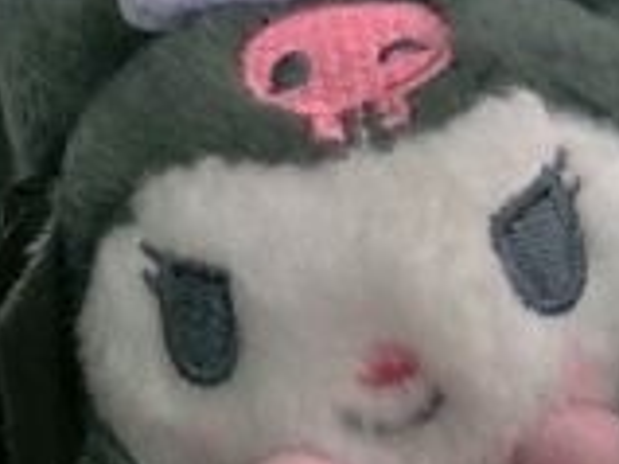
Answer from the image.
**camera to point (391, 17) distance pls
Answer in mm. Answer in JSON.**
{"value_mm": 88}

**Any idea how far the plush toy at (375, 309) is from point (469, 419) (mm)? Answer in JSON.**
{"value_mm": 13}

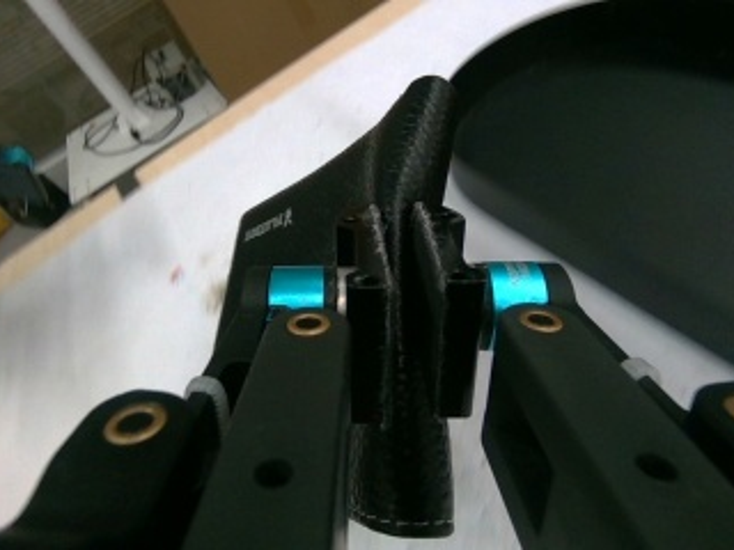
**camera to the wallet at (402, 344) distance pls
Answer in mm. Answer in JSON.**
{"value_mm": 106}

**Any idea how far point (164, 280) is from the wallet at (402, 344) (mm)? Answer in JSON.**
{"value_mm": 246}

